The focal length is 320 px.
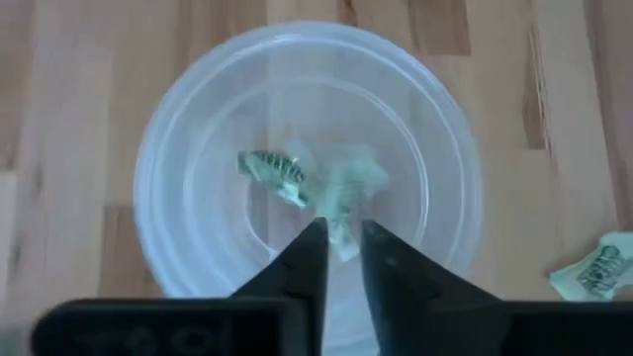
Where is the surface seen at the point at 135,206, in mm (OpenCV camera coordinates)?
(-101, 14, 176)

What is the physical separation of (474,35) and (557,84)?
0.067 m

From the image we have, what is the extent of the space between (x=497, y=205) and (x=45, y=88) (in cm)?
27.7

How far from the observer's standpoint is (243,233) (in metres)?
0.177

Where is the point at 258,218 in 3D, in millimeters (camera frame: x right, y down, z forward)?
(-34, 21, 179)

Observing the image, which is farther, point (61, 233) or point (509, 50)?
point (509, 50)

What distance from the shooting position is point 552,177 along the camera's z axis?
20.6cm

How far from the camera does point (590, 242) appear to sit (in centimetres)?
20.1

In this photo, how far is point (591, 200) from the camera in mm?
206

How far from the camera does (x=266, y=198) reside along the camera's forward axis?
0.181 meters

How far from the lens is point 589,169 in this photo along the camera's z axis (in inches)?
8.24

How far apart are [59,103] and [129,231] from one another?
0.085 metres

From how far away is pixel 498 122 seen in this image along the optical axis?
0.208 meters

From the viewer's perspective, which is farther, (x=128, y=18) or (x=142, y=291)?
(x=128, y=18)

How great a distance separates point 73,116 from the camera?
18.1cm

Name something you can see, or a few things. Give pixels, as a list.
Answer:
- cup [169,130]

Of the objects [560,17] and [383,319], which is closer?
[383,319]

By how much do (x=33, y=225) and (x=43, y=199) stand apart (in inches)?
0.58
